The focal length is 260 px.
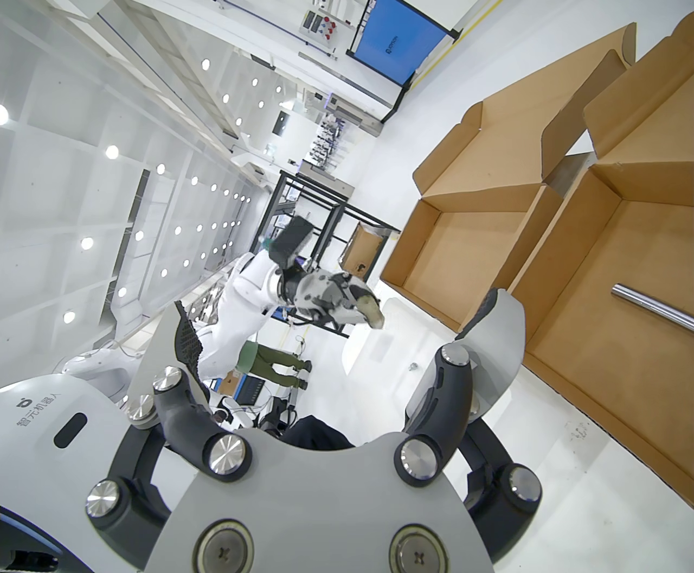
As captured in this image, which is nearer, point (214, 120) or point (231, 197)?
point (214, 120)

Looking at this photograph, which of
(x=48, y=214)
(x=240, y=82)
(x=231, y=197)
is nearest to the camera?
(x=48, y=214)

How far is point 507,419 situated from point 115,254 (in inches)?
204.78

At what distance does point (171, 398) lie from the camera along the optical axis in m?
0.07

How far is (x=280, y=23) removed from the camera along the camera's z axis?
3248mm

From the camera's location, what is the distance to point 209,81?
413.9 centimetres

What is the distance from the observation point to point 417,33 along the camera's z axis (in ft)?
9.57

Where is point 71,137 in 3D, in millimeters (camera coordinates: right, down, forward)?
(-2978, -1602, 2819)

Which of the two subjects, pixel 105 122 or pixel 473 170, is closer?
pixel 473 170

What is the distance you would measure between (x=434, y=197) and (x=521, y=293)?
320mm

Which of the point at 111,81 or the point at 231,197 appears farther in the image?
the point at 231,197

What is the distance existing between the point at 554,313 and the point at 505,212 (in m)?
0.20

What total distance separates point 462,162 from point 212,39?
5.29 meters

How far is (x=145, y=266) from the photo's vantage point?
15.201 ft

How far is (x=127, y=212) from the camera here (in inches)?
155.92

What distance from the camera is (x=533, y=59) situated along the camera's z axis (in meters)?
1.39

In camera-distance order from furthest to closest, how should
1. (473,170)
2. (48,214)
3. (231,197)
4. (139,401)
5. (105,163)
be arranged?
(231,197) → (105,163) → (48,214) → (473,170) → (139,401)

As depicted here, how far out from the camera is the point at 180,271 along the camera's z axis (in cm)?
561.4

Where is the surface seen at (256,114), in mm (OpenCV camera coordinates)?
(-1553, -3366, 5327)

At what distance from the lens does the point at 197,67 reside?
3779mm

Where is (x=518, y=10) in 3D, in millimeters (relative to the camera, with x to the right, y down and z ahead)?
(1447, -2042, 1735)

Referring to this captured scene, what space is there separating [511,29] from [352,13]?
2308mm

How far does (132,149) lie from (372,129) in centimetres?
368.0
